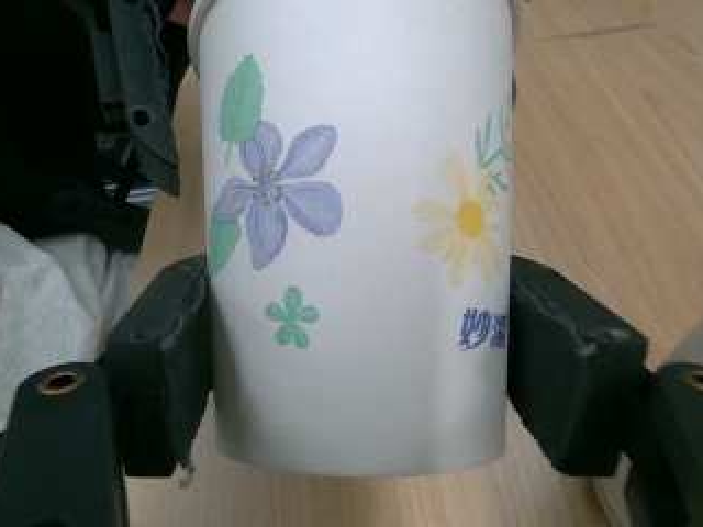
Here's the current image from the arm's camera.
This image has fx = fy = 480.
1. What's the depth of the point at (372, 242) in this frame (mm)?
approx. 72 mm
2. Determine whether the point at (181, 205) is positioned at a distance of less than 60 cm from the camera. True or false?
true
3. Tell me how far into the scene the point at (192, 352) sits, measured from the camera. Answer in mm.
approx. 73 mm
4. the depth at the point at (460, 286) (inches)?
approx. 3.0 in
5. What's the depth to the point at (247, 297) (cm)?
approx. 7.7 cm
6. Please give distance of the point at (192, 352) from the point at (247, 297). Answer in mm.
approx. 12 mm
